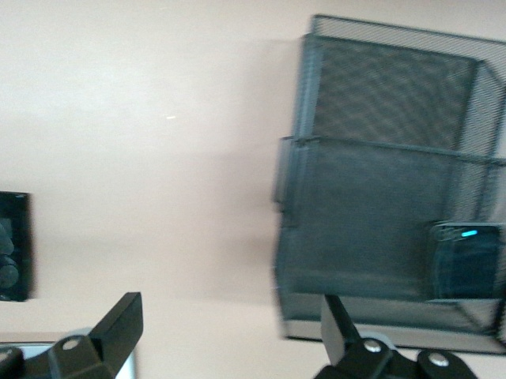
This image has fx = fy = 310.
How far should you strafe to line up with the small black phone at pixel (466, 270) (cm)? Return JSON. Use signs: + is left.

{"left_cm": -22.8}

The small black phone at pixel (466, 270) — depth (cm)? Return JSON.

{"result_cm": 31.0}

